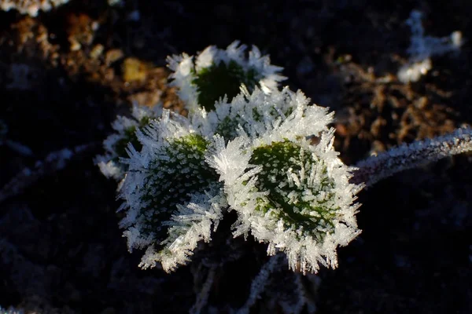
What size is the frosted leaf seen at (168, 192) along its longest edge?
21 mm

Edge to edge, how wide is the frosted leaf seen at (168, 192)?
14 mm

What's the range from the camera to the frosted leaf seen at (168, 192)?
93 mm

